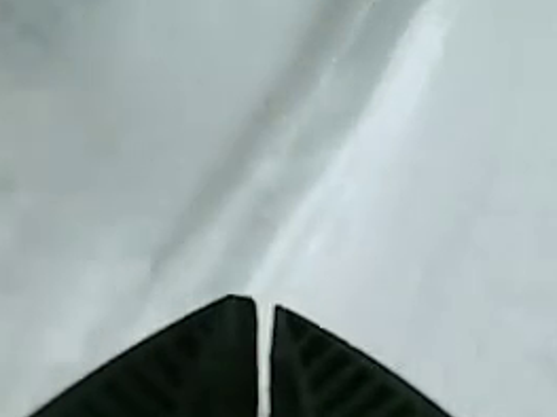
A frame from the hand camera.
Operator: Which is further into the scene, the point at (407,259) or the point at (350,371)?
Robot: The point at (407,259).
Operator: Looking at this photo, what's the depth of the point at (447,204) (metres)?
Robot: 0.235 m.
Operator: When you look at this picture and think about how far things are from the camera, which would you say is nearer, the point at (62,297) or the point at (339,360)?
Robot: The point at (339,360).
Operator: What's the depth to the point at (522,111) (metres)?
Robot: 0.241 m.
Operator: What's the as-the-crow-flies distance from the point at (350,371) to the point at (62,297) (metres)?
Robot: 0.116 m.
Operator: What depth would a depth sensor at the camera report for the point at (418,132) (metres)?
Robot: 0.236 m.
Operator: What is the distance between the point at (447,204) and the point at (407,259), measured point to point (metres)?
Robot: 0.017 m.
